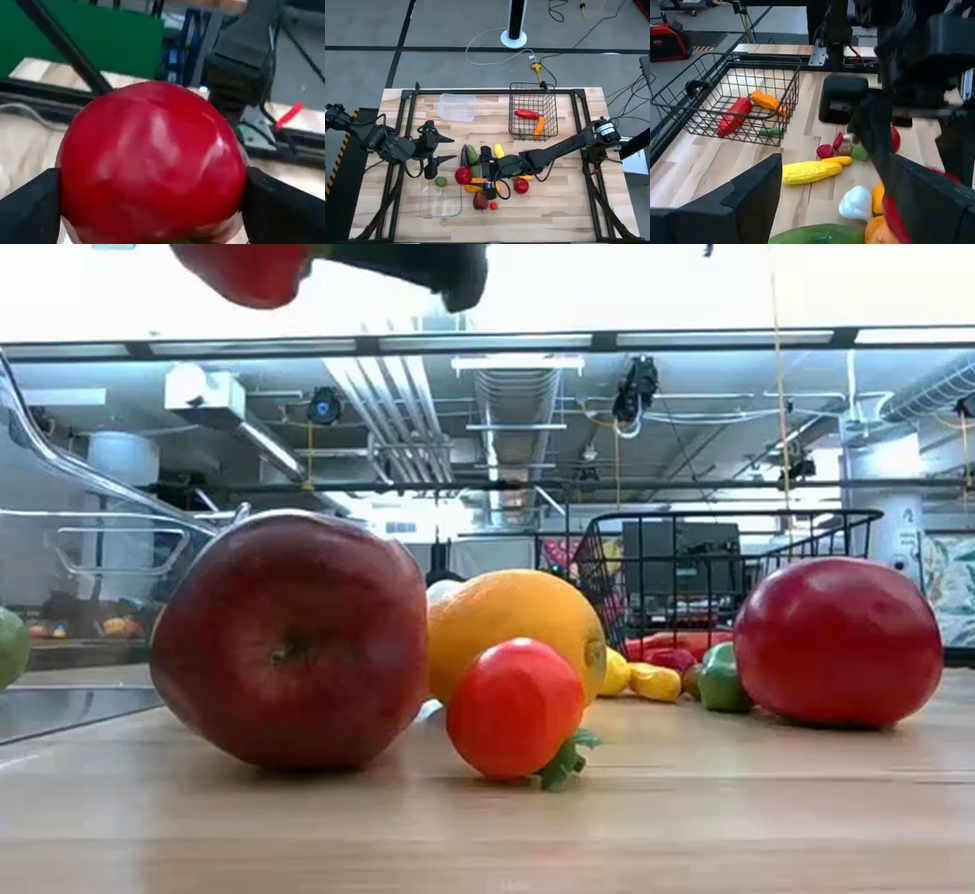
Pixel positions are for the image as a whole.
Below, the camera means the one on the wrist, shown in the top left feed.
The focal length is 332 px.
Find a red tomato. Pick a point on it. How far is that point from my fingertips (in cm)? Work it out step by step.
Where the fingertips would meet: at (159, 185), depth ≈ 10.9 cm
Red tomato: at (151, 173), depth ≈ 8.9 cm
Forward = object depth − fingertip depth = 8.9 − 10.9 = -2.0 cm
Right of the fingertips ≈ -0.4 cm
Down from the fingertips ≈ -0.7 cm
Straight-line distance = √(forward² + right² + down²) = √((-2.0)² + (-0.4)² + (-0.7)²) = 2.2 cm
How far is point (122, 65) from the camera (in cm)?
151.3
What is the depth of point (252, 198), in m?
0.10
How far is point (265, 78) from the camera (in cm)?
41.4
